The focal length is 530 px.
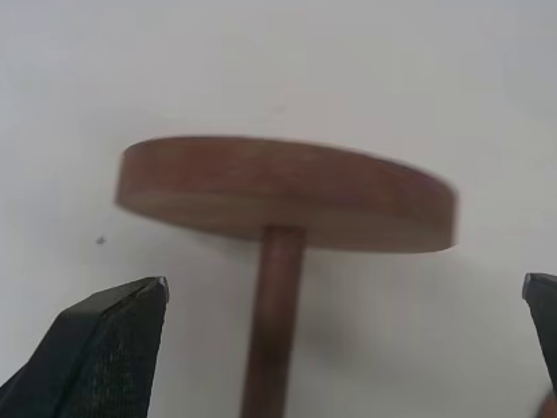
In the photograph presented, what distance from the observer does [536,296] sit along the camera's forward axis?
3.69 inches

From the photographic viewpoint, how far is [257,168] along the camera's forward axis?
0.344 feet

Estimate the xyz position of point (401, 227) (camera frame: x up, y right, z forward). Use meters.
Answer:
(-0.004, 0.029, 0.124)

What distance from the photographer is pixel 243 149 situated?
4.14 inches

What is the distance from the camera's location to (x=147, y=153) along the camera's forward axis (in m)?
0.113

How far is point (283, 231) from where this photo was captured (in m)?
0.149

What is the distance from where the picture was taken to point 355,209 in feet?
0.361

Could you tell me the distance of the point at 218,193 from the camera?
10.8cm

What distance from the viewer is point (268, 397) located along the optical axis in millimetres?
138

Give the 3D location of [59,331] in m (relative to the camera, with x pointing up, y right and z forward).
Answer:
(-0.017, -0.029, 0.071)

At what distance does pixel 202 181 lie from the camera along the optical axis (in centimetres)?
10.7

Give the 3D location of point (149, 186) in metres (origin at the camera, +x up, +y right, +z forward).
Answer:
(0.004, -0.027, 0.113)
